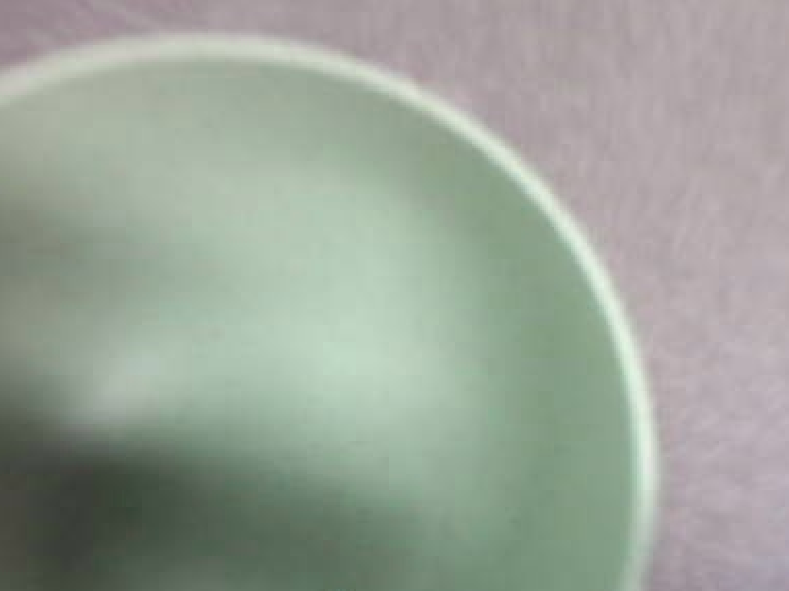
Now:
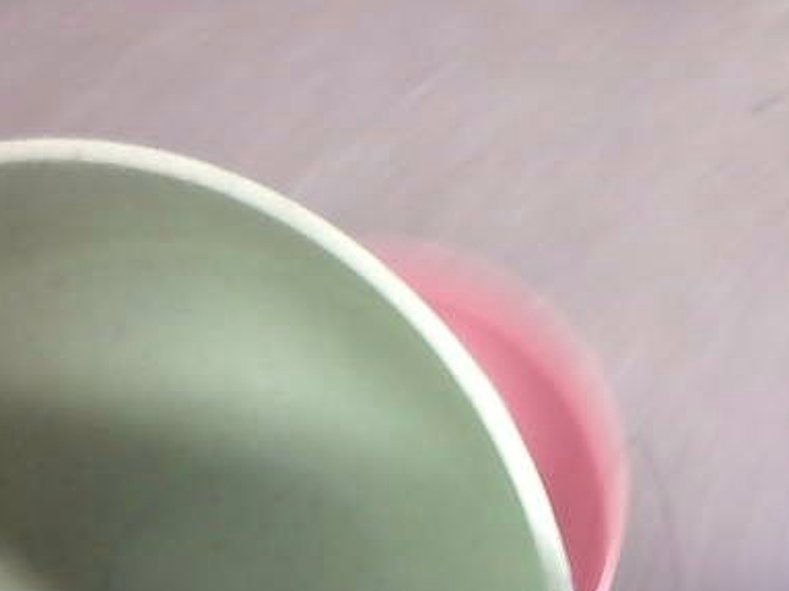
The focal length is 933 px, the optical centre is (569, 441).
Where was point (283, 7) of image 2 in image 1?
out of view
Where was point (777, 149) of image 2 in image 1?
[781, 34]
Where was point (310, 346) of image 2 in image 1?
moved
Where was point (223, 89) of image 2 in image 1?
out of view
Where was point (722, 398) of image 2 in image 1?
[711, 347]
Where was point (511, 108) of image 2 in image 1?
out of view
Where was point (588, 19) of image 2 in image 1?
out of view
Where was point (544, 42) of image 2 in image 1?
out of view
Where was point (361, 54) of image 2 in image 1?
out of view
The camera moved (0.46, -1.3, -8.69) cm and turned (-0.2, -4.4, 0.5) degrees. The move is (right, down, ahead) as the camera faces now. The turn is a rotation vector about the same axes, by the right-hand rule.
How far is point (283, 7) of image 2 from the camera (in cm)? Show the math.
Same point in image 1: out of view, so can't triangulate
Depth ≈ 38.9 cm
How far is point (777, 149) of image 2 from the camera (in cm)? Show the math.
Same point in image 1: (781, 34)
Lens distortion: small
Corrected for the turn = (781, 34) rotated by (0.2, 4.4, -0.5) degrees = (855, 19)
Shift in y = 19 - 149 = -130 px
Pixels from centre = 19 - 441 = -422 px
Depth = (focal length · move down - pixels from centre · move ahead) / shift = (933 · (-1.3) - (-422) · (-8.69)) / (-130) = (-1212.9 - 3667.18) / (-130) = -4880.08 / (-130) = 37.5 cm
